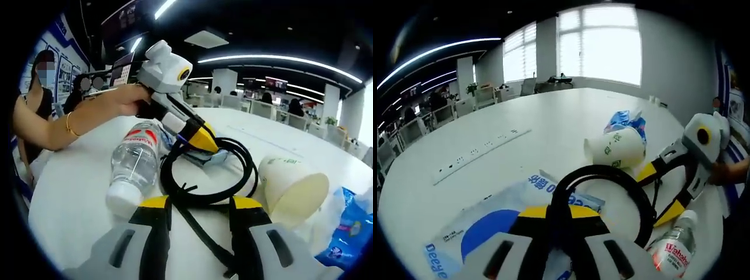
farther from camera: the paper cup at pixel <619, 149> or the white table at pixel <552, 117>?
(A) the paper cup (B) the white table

B

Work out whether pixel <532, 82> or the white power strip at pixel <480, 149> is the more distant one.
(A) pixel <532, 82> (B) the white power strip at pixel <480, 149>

A

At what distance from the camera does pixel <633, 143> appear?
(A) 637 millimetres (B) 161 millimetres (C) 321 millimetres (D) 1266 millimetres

B

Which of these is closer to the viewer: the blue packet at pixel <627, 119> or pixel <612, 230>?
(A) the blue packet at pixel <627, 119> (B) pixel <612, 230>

B

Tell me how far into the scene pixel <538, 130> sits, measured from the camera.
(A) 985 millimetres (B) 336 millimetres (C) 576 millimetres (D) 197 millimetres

B

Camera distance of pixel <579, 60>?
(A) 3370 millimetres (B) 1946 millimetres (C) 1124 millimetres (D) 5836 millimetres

B

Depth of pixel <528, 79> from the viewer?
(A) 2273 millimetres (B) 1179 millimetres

A

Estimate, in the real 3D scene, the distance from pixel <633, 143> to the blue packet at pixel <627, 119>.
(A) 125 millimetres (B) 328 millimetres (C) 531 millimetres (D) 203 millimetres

A

